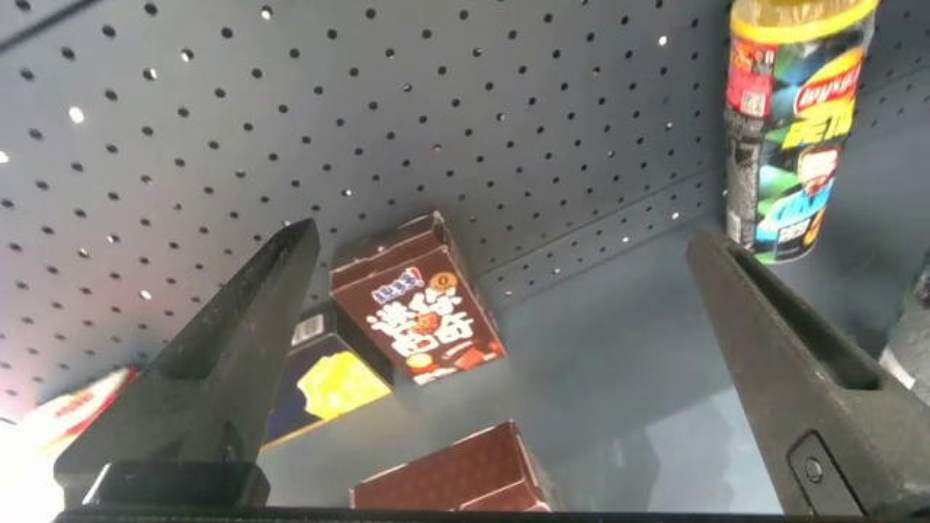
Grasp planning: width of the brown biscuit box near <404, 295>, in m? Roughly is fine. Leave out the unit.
0.09
